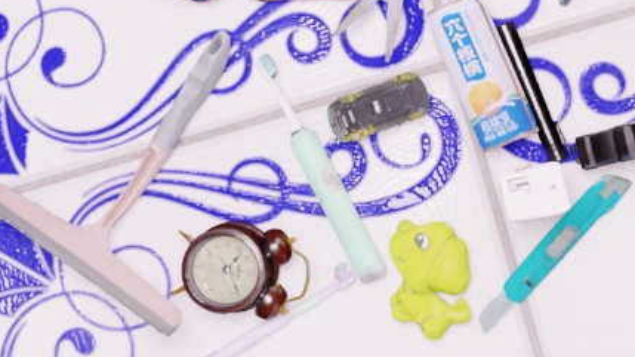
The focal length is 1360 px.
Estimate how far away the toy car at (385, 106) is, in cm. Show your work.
Opposite edges: (330, 125), (427, 88)
True size across the line of sight ≈ 9.2 cm
Size in pixels = √((427 − 330)² + (125 − 88)²) = 104 px
Distance = focal length × true size / size in pixels = 1360 × 9.2 / 104 = 120.3 cm
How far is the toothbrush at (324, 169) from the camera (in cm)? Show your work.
Opposite edges: (261, 53), (375, 281)
True size across the line of sight ≈ 22.7 cm
Size in pixels = √((375 − 261)² + (281 − 53)²) = 255 px
Distance = focal length × true size / size in pixels = 1360 × 22.7 / 255 = 121.1 cm
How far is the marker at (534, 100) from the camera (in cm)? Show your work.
Opposite edges: (500, 21), (563, 162)
True size across the line of sight ≈ 13.6 cm
Size in pixels = √((563 − 500)² + (162 − 21)²) = 154 px
Distance = focal length × true size / size in pixels = 1360 × 13.6 / 154 = 120.1 cm
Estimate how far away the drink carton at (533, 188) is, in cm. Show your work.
Opposite edges: (503, 196), (569, 196)
True size across the line of sight ≈ 5.6 cm
Size in pixels = 569 − 503 = 66 px
Distance = focal length × true size / size in pixels = 1360 × 5.6 / 66 = 115.4 cm
